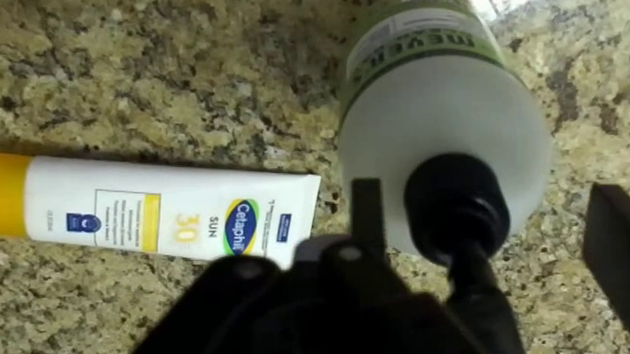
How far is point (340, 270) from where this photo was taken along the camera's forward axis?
0.390ft

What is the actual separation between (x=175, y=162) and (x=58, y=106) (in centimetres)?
6.1

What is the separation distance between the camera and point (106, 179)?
321 millimetres

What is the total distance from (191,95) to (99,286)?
0.131 metres

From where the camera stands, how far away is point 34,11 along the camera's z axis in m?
0.304

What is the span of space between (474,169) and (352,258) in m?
0.062

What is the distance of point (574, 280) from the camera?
1.174ft

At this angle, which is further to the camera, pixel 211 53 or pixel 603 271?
pixel 211 53

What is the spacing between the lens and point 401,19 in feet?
0.758

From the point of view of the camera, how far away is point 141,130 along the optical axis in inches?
12.95

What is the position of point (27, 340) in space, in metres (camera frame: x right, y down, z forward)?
(-0.166, 0.094, 0.400)

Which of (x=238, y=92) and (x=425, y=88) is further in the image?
(x=238, y=92)

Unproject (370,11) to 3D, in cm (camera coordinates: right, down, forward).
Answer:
(2.3, -7.0, 27.0)

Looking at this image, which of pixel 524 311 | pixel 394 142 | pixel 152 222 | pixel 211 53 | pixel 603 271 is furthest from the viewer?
pixel 524 311

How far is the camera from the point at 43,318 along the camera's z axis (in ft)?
1.287

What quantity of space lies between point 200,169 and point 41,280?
12.2 centimetres

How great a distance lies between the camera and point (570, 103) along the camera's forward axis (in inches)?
12.05

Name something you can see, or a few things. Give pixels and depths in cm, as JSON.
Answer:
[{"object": "yellow-capped tube", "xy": [161, 206], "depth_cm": 32.7}]
